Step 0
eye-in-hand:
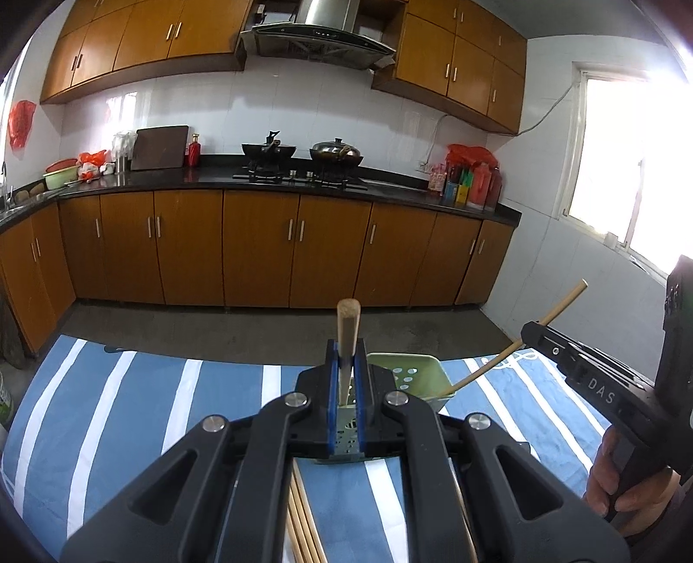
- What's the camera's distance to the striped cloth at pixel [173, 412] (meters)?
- 0.28 m.
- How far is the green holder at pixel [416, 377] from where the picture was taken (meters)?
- 0.28 m.
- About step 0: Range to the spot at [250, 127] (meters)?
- 1.44 m.
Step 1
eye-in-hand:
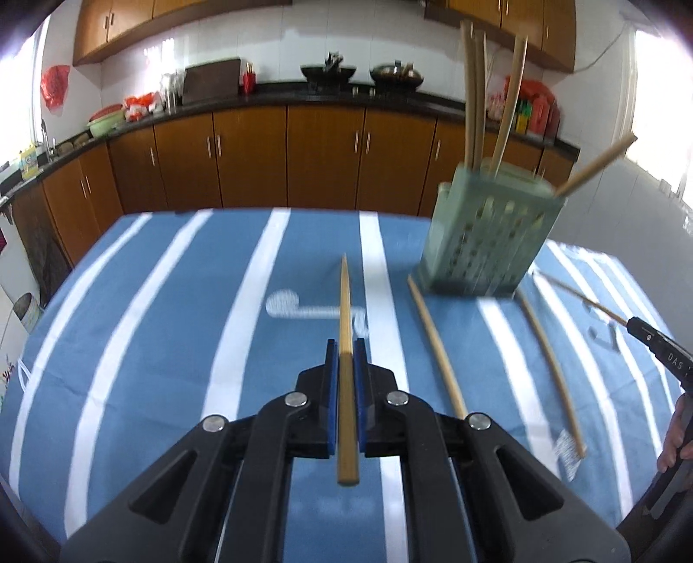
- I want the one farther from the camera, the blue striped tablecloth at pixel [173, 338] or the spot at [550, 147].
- The spot at [550, 147].
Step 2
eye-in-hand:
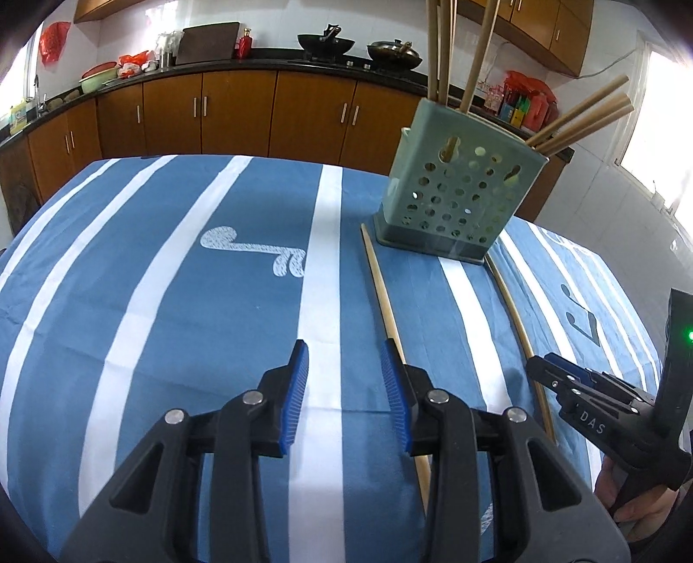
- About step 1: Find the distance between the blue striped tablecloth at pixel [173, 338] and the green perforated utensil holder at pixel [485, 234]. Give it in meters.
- 0.31 m.
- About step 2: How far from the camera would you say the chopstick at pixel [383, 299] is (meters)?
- 0.20 m.
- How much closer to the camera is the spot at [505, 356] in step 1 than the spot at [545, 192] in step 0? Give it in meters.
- 1.15 m.
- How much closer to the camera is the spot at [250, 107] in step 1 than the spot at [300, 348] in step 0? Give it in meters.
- 0.33 m.
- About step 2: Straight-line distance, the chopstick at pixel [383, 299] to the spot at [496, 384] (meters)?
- 0.11 m.
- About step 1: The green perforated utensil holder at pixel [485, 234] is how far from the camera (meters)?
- 0.23 m.
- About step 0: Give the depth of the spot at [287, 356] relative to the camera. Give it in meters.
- 1.29 m.
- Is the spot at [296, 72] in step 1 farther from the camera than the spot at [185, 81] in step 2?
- Yes.
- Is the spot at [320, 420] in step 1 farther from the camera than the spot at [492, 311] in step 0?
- No.
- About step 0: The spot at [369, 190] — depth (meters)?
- 1.39 m.
